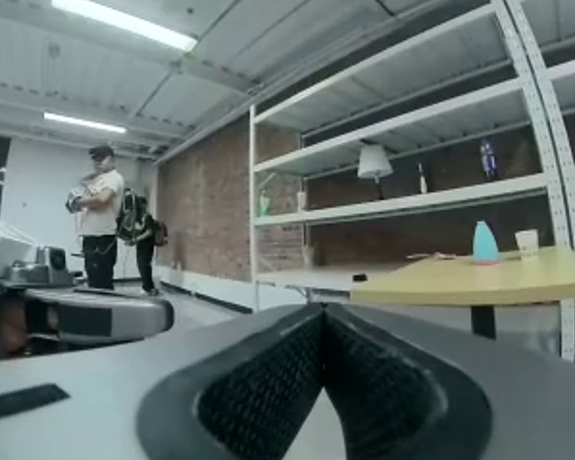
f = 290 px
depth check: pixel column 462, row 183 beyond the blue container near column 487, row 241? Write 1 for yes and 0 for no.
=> 1
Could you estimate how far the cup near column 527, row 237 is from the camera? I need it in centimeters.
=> 75.2 cm
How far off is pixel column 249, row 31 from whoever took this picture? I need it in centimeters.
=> 243.5 cm
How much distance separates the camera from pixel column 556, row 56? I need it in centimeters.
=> 110.5 cm
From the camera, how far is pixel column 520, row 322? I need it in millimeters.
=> 1443 mm
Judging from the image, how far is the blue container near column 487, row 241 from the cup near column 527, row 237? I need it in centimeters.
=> 13.2 cm
